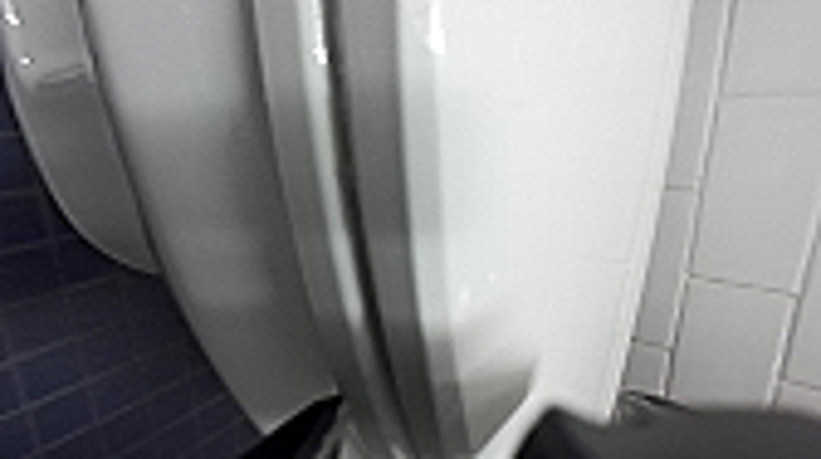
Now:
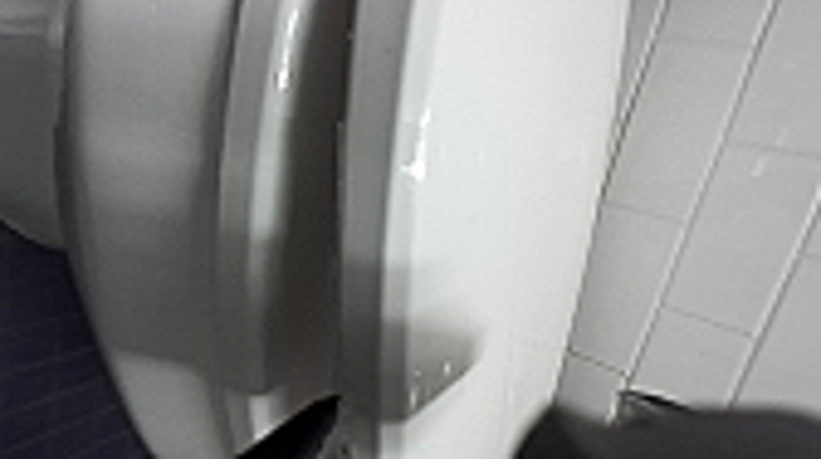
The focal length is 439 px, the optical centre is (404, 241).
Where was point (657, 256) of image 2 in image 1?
[809, 144]
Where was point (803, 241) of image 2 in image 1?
out of view
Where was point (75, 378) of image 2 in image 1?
[208, 393]
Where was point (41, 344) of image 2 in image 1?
[172, 366]
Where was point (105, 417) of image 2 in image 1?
[241, 425]
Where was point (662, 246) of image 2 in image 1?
[814, 130]
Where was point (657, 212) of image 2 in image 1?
[799, 90]
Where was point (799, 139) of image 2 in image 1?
out of view
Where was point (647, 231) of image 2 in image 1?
[789, 117]
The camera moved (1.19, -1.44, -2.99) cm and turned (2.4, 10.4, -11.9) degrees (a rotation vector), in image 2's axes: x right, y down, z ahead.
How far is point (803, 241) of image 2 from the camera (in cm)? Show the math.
Match in image 1: out of view, so can't triangulate
Depth by eye ≈ 37.1 cm
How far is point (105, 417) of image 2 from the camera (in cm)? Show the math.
Match in image 1: (241, 425)
Lens distortion: small
With the camera's turn undone = (241, 425) rotated by (-2.4, -10.4, 11.9) degrees = (97, 416)
Shift in x = 97 − 105 = -8 px, too small to triangulate
Depth by eye ≈ 59.1 cm
